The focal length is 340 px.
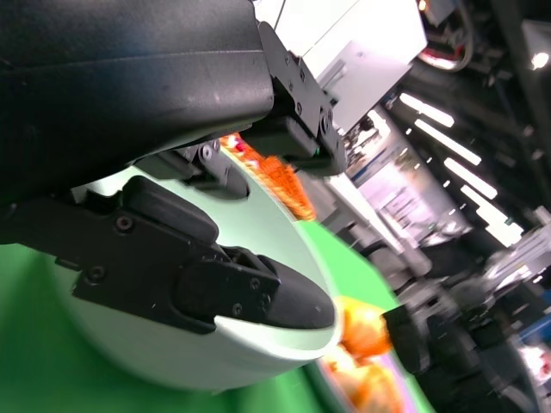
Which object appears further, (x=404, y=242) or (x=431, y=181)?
(x=431, y=181)

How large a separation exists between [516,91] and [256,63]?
206.26 inches

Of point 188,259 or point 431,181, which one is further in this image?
point 431,181

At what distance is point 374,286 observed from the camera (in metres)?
0.78

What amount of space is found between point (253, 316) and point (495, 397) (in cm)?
25.7

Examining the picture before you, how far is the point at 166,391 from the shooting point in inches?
8.06

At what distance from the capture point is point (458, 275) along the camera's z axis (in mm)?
1890

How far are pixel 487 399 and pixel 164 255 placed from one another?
283 mm

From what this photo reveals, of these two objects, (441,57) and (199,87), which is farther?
(441,57)

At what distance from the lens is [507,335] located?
268mm

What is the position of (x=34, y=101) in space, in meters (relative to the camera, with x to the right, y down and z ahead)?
(-0.037, -0.016, 0.049)

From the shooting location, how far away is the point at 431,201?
572.0 cm

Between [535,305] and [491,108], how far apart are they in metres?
2.93

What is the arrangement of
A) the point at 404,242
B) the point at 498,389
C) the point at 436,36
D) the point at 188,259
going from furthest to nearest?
the point at 436,36 → the point at 404,242 → the point at 498,389 → the point at 188,259

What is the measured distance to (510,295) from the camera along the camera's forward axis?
2.70 meters

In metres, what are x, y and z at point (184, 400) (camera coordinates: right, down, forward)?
(-0.061, 0.122, 0.210)

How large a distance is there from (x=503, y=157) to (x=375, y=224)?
514.7cm

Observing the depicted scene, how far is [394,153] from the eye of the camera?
18.270 ft

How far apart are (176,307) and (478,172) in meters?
6.37

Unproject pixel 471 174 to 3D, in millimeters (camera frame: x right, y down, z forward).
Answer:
(3152, -548, 5543)

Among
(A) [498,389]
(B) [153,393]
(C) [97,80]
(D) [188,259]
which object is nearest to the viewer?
(C) [97,80]

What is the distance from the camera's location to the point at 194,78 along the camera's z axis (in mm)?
67

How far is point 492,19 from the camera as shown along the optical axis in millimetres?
3752
